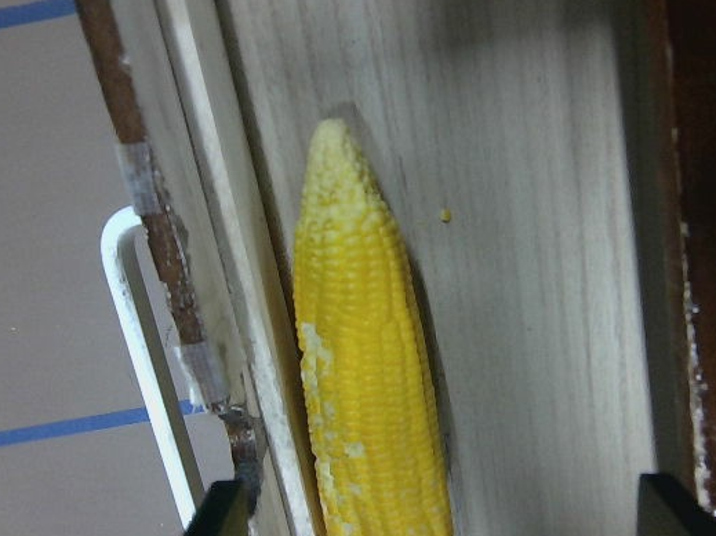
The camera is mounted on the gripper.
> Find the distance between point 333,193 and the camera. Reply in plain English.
It's roughly 22.5 cm from the lens.
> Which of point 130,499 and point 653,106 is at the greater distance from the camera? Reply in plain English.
The farther one is point 130,499.
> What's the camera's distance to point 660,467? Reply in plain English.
I'd say 27.5 cm.
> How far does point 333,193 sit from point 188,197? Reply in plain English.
Roughly 5.1 cm in a straight line.
